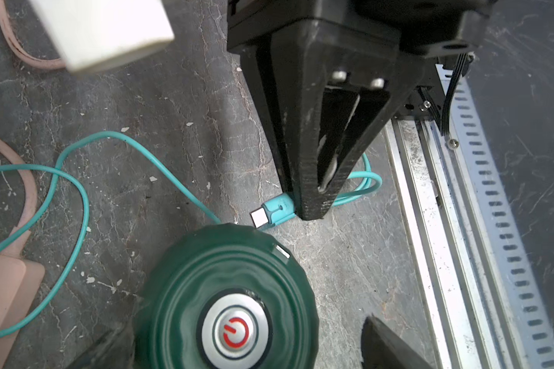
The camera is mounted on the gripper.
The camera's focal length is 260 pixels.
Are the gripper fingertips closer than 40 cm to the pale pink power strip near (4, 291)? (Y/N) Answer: Y
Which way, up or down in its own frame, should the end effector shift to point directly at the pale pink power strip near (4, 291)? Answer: down
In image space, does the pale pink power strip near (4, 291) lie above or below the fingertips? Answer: above
